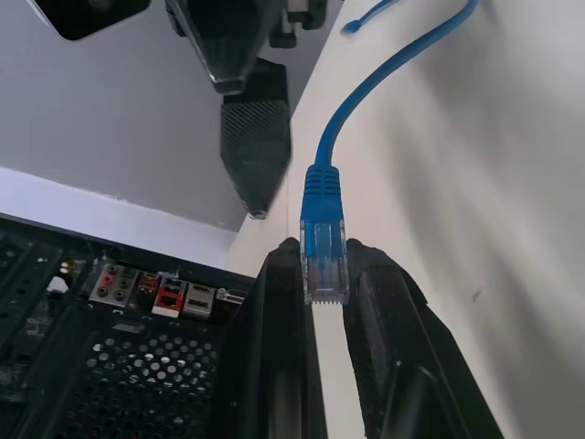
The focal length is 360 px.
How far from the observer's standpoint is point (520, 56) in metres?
0.169

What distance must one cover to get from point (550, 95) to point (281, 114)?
0.117m

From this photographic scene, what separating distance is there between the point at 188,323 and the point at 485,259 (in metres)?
0.198

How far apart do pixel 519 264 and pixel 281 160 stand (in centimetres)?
10.1

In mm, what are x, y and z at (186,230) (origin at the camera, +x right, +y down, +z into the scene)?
(-251, 21, 846)

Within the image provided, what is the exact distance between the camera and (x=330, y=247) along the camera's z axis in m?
0.089

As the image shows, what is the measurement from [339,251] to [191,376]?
18.8cm

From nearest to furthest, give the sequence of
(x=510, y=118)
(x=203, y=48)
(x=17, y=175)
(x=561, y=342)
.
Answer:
(x=203, y=48), (x=561, y=342), (x=510, y=118), (x=17, y=175)

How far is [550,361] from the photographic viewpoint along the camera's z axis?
0.119 m

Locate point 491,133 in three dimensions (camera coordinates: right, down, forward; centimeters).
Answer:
(9.6, -4.2, 17.2)

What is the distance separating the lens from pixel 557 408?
113mm

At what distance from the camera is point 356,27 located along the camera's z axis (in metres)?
0.383

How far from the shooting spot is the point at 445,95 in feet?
0.711

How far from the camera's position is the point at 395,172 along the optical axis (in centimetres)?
25.0

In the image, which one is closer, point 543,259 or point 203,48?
point 203,48

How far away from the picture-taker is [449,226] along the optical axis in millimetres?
183

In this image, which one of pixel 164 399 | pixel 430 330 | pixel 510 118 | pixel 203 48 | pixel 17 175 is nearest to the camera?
pixel 430 330

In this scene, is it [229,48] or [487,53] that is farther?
[487,53]

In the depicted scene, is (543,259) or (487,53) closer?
(543,259)

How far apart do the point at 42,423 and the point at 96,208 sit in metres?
0.701

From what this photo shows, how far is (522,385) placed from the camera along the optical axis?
0.126 metres

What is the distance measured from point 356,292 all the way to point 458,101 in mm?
170

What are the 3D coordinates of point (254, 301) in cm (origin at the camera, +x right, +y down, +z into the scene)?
(-0.8, 1.6, 7.1)
